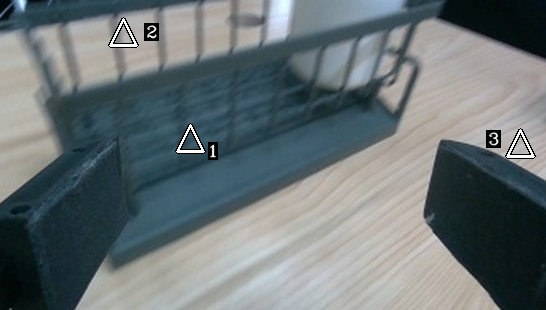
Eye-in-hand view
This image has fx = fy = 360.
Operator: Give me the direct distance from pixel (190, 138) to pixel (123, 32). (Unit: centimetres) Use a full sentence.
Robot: A straight line from pixel (190, 138) to pixel (123, 32) would be 25.6 centimetres long.
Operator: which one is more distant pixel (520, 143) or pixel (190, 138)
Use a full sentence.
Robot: Ranking pixel (520, 143) and pixel (190, 138) by depth, the farther comes out as pixel (520, 143).
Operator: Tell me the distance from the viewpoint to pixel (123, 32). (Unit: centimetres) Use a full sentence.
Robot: In camera coordinates, pixel (123, 32) has a depth of 39.6 centimetres.
